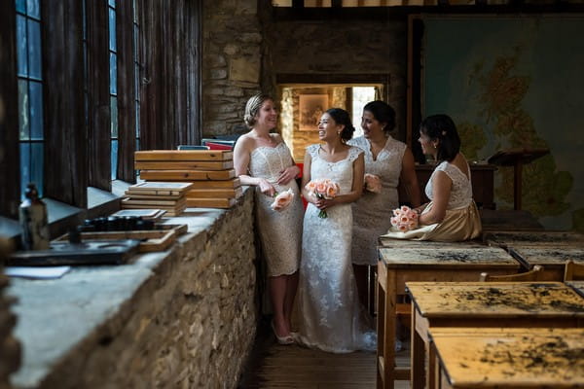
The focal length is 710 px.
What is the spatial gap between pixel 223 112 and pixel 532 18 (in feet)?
14.3

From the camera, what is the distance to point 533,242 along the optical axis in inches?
180

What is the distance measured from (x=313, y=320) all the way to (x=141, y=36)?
2.58m

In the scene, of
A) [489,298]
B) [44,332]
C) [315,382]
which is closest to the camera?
[44,332]

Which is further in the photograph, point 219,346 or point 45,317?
point 219,346

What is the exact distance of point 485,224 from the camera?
626cm

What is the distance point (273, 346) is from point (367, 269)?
1026 millimetres

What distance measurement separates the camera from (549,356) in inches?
85.2

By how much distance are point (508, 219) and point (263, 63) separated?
297 cm

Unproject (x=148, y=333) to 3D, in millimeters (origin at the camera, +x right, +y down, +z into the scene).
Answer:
(-440, 425, 2178)

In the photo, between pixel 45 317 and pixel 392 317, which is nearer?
pixel 45 317

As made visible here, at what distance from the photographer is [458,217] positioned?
4906 millimetres

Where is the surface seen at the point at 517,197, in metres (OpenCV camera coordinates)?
(2.27, 0.03, 7.16)

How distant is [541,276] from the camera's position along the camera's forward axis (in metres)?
3.46

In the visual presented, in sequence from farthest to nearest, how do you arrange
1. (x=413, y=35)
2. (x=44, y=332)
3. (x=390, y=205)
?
(x=413, y=35), (x=390, y=205), (x=44, y=332)

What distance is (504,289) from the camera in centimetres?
308

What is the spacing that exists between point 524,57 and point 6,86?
7.71m

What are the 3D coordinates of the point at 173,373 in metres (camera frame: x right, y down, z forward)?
(-0.43, 0.65, 2.57)

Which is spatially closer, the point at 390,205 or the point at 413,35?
the point at 390,205

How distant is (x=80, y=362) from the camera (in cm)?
150

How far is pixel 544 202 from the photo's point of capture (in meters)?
9.19

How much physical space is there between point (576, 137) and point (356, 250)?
4596 millimetres

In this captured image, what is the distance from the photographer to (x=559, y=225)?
30.1 ft
